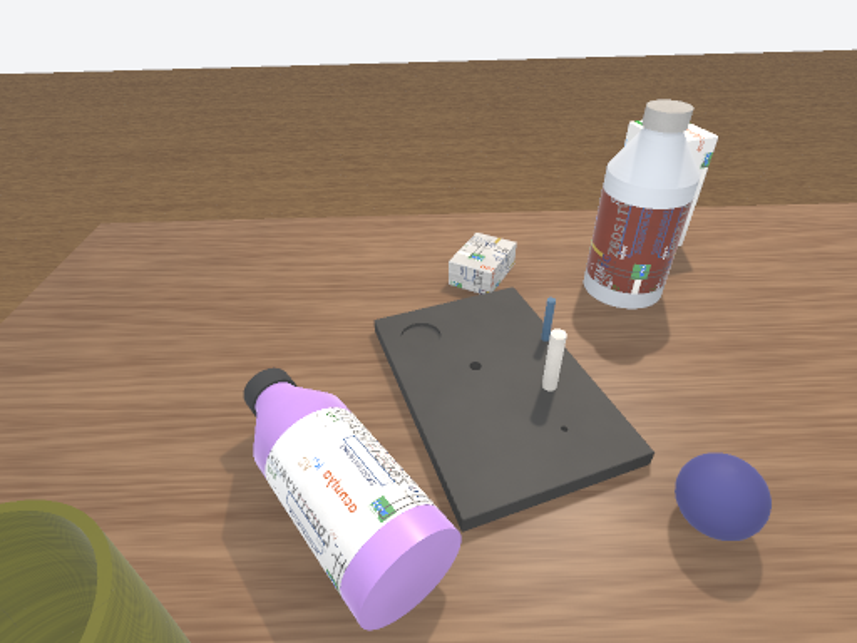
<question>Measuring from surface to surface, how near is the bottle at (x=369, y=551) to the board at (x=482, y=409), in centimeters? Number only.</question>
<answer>1.6</answer>
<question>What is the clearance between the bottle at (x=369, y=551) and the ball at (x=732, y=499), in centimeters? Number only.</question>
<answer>11.6</answer>
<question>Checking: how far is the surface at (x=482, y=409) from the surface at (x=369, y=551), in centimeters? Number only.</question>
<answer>13.2</answer>
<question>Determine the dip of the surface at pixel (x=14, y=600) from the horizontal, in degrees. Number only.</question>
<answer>89</answer>
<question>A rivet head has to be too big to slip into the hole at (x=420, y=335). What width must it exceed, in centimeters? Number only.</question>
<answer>3.0</answer>
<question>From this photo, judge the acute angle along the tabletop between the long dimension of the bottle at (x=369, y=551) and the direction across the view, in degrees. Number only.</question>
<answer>51</answer>
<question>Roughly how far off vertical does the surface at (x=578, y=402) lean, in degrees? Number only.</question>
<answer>90</answer>
